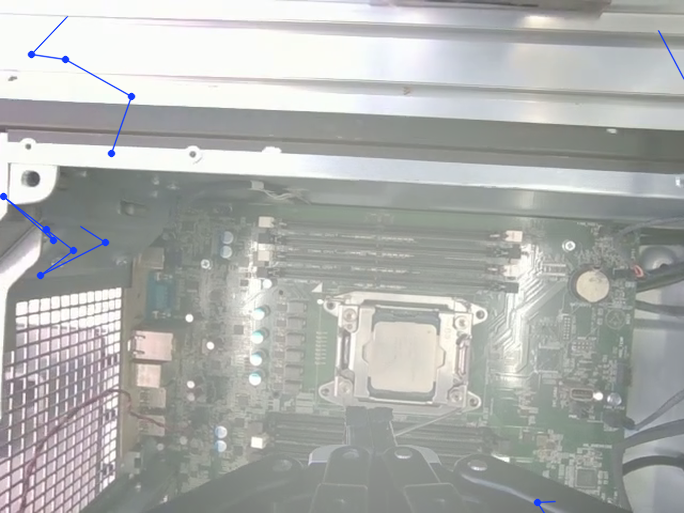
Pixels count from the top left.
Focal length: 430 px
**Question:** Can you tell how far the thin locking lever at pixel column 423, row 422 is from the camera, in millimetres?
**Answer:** 267

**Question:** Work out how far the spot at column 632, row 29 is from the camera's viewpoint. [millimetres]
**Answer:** 281

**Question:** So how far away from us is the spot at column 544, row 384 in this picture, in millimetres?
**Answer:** 266

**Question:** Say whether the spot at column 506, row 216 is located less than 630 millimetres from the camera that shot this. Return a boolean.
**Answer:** True

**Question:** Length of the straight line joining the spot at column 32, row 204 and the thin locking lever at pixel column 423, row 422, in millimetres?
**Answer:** 235

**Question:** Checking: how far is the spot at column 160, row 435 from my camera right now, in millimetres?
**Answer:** 263

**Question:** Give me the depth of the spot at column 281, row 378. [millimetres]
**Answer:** 272

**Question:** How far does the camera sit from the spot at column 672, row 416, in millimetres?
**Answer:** 274

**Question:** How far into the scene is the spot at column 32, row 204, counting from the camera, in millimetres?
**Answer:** 129

